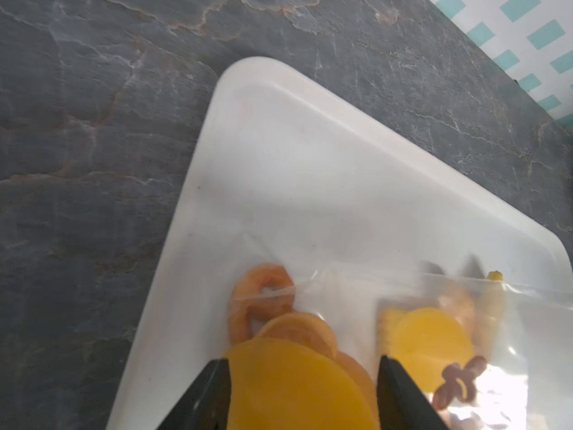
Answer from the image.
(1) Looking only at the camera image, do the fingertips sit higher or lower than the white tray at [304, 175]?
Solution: The fingertips are lower in the camera image.
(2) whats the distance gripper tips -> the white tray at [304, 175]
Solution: Estimated at 0.10 m.
